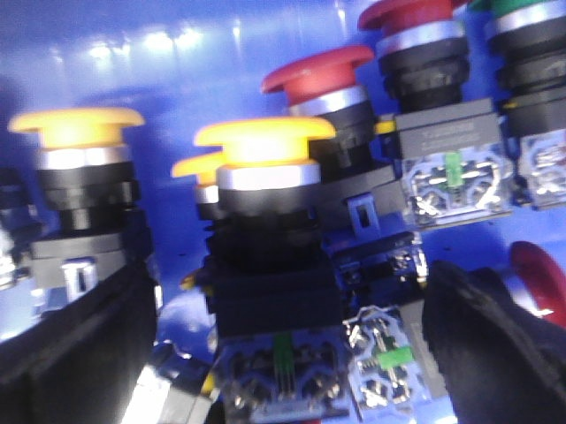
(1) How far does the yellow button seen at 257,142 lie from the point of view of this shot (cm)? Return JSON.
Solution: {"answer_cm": 11.1}
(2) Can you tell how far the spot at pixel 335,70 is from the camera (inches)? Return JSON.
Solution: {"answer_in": 5.3}
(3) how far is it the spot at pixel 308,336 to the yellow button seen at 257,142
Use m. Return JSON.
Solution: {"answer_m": 0.052}
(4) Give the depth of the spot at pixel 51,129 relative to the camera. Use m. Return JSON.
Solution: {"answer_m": 0.131}
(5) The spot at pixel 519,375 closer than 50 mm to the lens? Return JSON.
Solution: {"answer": false}
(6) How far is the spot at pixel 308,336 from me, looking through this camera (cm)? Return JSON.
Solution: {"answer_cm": 11.2}
